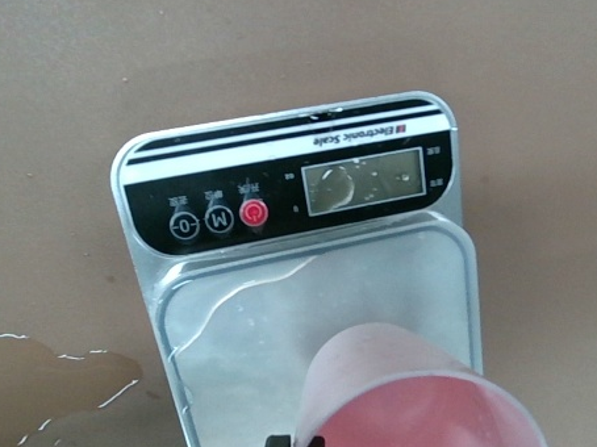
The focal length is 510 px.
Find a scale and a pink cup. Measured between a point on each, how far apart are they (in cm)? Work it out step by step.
Scale: pixel (286, 229), depth ≈ 22.3 cm
Pink cup: pixel (420, 433), depth ≈ 21.5 cm
Offset across the image ≈ 10.4 cm
Depth offset = 22.3 − 21.5 = 0.8 cm
Total distance = √(offset across the image² + depth offset²) = √(10.4² + 0.8²) = 10.4 cm
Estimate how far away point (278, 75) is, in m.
0.223
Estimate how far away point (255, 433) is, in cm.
23.5
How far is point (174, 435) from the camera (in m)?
0.265
